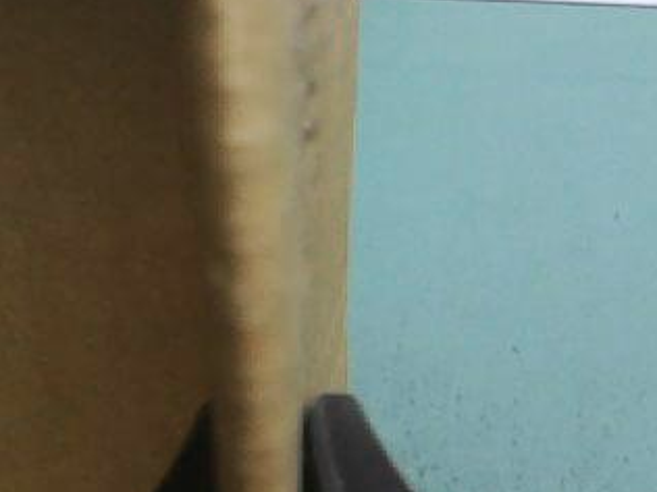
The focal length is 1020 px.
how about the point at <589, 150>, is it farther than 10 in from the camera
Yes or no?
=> yes
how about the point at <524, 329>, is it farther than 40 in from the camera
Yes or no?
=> no
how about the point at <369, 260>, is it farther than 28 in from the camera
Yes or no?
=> no
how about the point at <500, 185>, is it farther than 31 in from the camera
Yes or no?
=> no
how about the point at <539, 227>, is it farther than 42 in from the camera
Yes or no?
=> no
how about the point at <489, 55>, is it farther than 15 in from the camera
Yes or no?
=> yes
